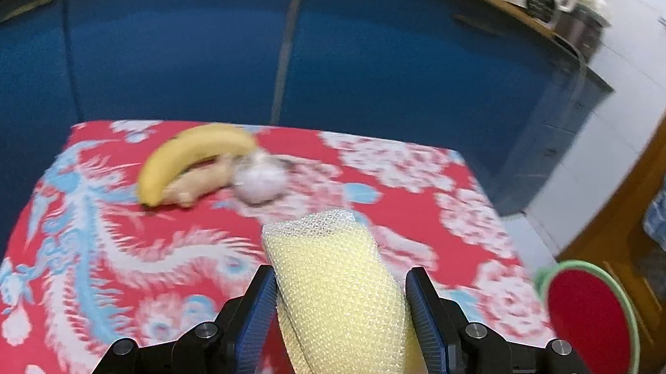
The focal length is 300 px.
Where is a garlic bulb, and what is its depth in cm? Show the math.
Position in the image: (261, 177)
Edges: (237, 165), (283, 193)
Size in the image = √((283 - 237)² + (193 - 165)²) = 54 px
Actual size ≈ 5.0 cm
Distance = focal length × actual size / size in the image = 300 × 5.0 / 54 = 27.8 cm
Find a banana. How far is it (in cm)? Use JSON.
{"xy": [202, 143], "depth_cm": 27.9}
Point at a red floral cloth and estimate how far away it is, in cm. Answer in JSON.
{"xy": [175, 273], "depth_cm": 20.2}
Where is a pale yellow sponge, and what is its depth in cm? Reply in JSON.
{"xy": [344, 315], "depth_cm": 10.4}
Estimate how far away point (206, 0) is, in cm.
33.3
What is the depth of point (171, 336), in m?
0.167
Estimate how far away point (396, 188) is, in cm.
34.3
